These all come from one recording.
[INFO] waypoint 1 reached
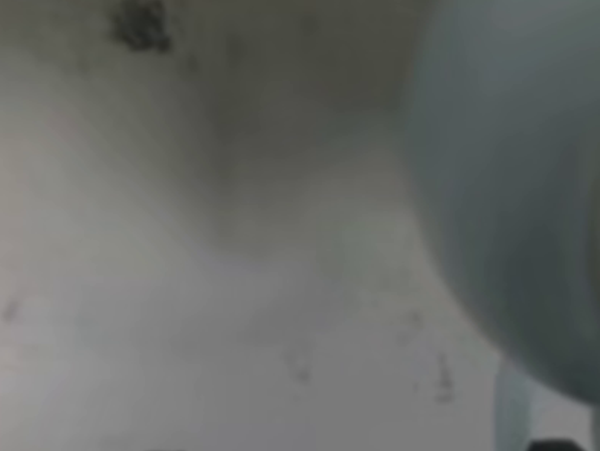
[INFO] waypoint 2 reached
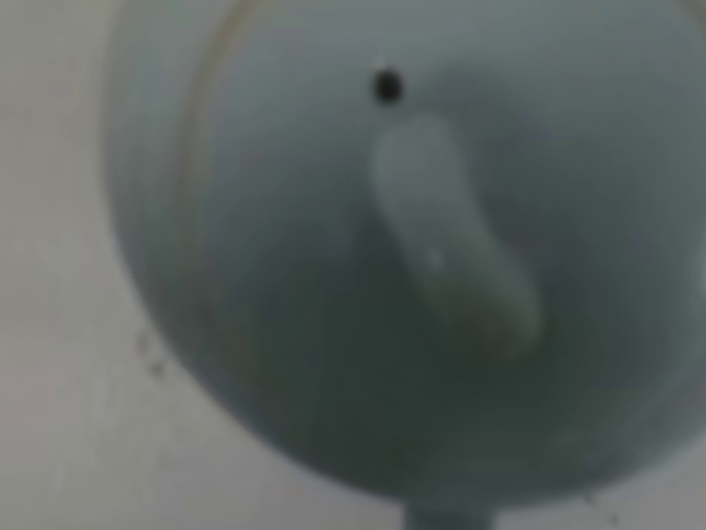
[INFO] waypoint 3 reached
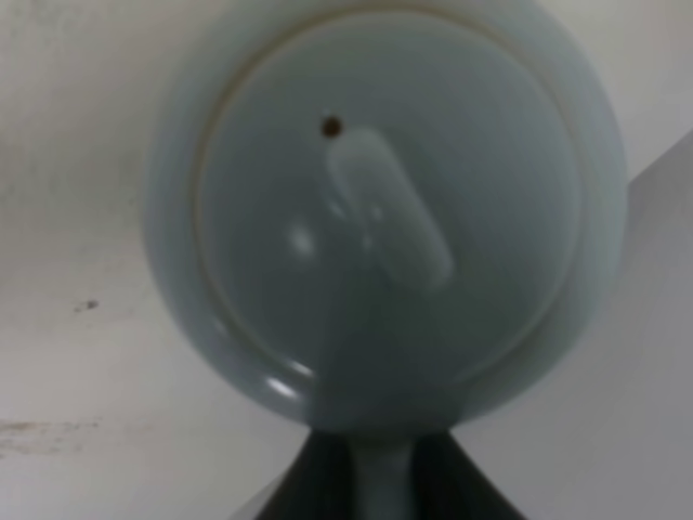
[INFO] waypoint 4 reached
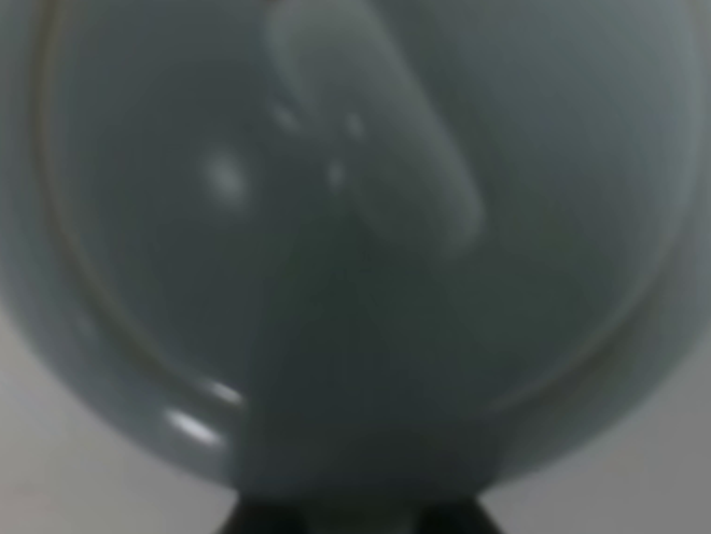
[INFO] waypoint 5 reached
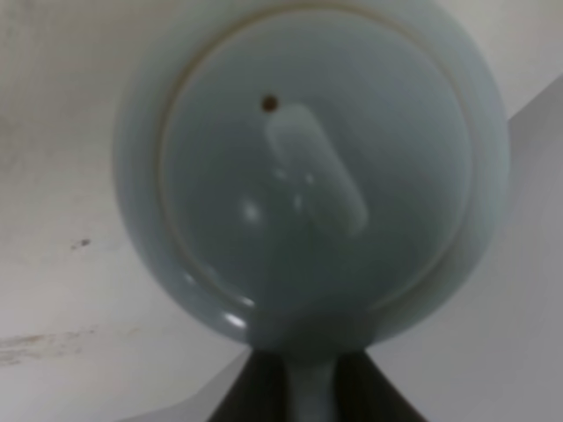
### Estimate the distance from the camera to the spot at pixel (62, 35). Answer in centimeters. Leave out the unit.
18.5

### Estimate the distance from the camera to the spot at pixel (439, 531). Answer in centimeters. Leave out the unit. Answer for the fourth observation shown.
10.5

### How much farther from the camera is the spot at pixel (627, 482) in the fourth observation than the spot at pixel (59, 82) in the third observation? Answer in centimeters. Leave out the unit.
22.3

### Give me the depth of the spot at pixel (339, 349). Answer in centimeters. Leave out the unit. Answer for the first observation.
17.4

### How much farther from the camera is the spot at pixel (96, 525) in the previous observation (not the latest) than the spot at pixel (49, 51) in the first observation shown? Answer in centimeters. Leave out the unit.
36.8

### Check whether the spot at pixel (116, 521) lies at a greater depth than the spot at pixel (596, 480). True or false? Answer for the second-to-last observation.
True

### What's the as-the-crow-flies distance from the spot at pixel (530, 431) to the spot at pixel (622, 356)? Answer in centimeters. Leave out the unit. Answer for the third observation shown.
7.4

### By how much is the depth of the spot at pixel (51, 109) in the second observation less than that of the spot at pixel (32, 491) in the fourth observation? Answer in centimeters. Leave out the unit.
28.1

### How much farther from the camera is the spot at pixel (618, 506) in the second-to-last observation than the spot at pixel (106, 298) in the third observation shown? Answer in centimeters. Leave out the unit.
12.9

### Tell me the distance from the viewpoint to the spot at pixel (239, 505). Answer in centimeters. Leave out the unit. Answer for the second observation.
19.2

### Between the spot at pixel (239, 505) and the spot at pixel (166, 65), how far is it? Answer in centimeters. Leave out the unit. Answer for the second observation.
6.6

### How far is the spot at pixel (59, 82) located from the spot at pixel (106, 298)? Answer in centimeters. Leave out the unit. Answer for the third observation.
12.2

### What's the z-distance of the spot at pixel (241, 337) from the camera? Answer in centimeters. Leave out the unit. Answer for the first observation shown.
17.0

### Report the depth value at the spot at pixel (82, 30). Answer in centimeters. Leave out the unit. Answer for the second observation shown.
17.6

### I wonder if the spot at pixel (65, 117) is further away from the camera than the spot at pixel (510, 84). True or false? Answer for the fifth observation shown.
False

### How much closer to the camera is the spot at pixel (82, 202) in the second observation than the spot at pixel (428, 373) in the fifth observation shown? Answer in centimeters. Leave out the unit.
25.6

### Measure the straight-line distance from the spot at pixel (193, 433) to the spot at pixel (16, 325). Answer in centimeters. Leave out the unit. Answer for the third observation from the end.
19.4

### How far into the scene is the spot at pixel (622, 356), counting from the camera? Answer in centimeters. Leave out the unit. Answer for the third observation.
40.0

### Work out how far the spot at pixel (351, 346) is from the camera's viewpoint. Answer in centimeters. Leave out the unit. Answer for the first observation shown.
17.4

